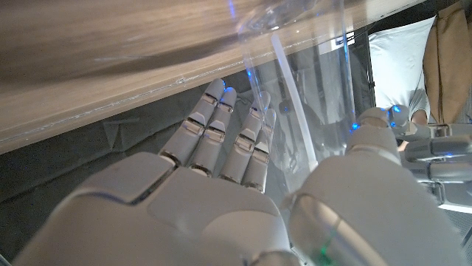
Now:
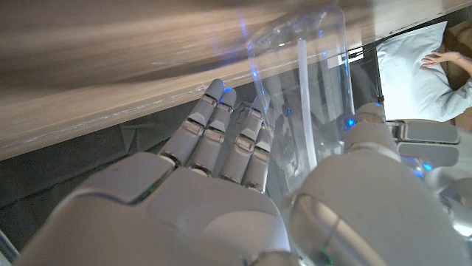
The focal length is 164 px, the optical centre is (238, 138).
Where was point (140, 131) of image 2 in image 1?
[124, 126]
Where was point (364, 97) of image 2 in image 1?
[355, 83]
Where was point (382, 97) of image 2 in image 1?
[373, 83]
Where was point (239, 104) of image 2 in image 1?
hidden
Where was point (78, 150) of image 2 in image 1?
[57, 149]
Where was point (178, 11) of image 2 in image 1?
out of view
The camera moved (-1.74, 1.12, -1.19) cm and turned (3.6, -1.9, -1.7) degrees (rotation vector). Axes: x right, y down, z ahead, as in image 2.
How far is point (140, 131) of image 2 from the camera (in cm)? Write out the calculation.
In image 1: (124, 126)
Lens distortion: small
Without the rotation = (124, 126) rotated by (-3.6, 1.9, 1.7) degrees = (132, 133)
Disparity in x = 132 − 140 = -8 px, too small to triangulate
Depth by eye ≈ 51.5 cm
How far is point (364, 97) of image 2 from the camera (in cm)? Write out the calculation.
In image 1: (355, 83)
Lens distortion: small
Without the rotation = (355, 83) rotated by (-3.6, 1.9, 1.7) degrees = (363, 97)
Disparity in x = 363 − 364 = -1 px, too small to triangulate
Depth by eye ≈ 101.8 cm
